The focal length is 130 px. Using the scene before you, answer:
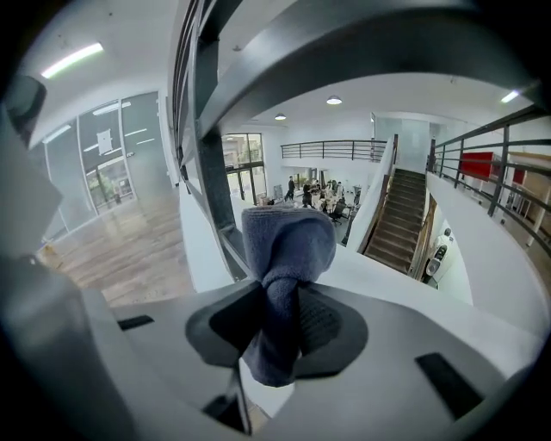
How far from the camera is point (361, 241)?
2634mm

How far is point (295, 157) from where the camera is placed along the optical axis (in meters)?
7.608

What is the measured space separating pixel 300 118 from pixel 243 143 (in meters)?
3.622

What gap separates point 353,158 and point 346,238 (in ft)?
12.381

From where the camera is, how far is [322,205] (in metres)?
5.251

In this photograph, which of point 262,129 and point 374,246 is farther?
point 262,129

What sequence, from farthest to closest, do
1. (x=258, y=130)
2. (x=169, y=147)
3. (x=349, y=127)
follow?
(x=258, y=130)
(x=349, y=127)
(x=169, y=147)

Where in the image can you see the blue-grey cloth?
(287, 245)

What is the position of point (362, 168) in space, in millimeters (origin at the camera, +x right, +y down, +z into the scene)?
(3890, -2190, 4949)

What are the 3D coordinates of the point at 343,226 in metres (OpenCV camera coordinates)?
(3.161, 0.390, 5.583)

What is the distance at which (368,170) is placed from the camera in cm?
478.8

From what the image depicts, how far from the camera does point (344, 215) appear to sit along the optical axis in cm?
587.9

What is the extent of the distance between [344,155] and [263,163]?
4970 mm

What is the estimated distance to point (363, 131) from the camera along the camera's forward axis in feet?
14.580

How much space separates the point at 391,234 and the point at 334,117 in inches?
225.00

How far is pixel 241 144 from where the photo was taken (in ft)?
22.789

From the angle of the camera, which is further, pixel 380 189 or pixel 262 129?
pixel 262 129

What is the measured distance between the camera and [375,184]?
7.561ft
